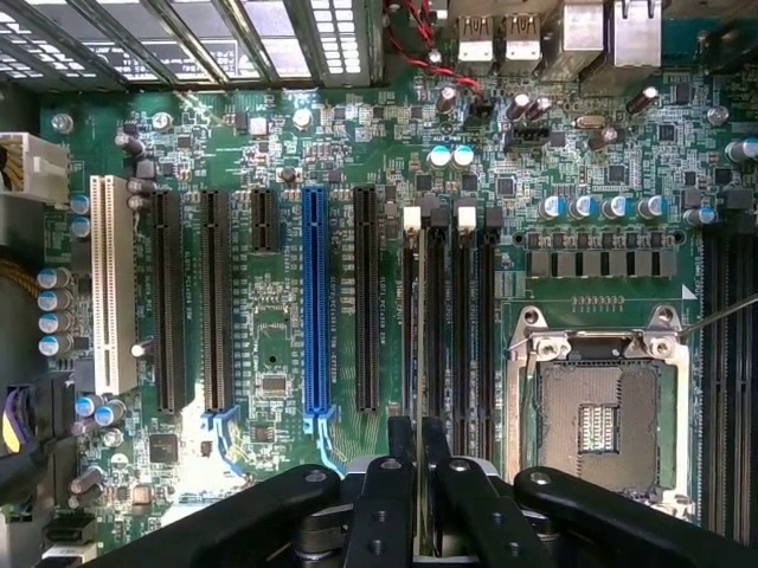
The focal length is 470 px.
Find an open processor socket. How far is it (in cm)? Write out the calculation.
Location: (603, 415)
Edges: (507, 411), (688, 411)
Span in the image = 688 − 507 = 181 px
True span ≈ 7.6 cm
Depth = focal length × true span ÷ span in the image = 470 × 7.6 ÷ 181 = 19.7 cm
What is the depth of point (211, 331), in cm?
18.9
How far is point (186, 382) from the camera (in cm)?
19.6
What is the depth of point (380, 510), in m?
0.09
